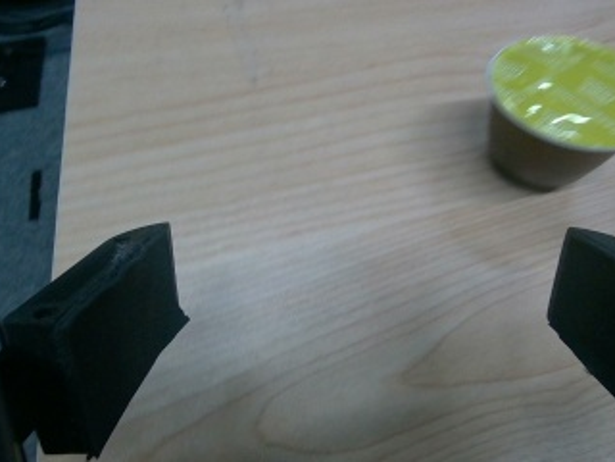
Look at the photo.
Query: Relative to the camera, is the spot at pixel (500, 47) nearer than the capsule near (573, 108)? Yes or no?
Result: no
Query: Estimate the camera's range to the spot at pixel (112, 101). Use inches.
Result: 7.3
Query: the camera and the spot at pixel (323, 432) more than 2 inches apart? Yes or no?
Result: yes
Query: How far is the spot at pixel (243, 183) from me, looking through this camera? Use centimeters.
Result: 15.7
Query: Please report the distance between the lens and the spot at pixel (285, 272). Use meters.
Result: 0.137
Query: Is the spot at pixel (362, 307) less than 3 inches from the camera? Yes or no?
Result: no
